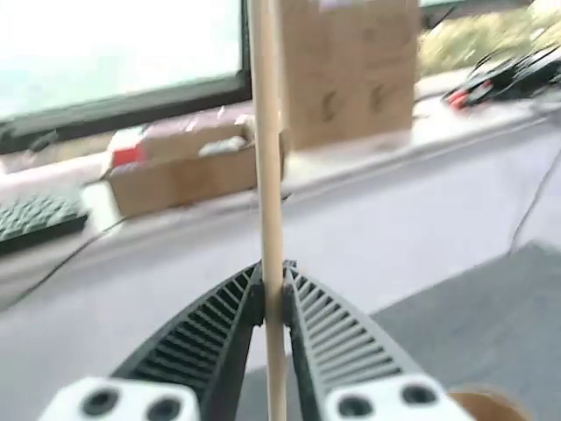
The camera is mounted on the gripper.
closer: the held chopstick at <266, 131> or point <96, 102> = The held chopstick at <266, 131>.
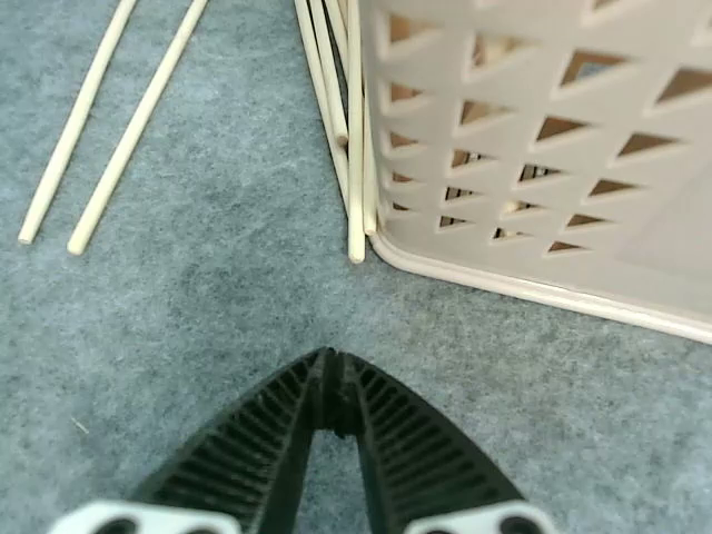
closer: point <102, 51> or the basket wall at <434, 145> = The basket wall at <434, 145>.
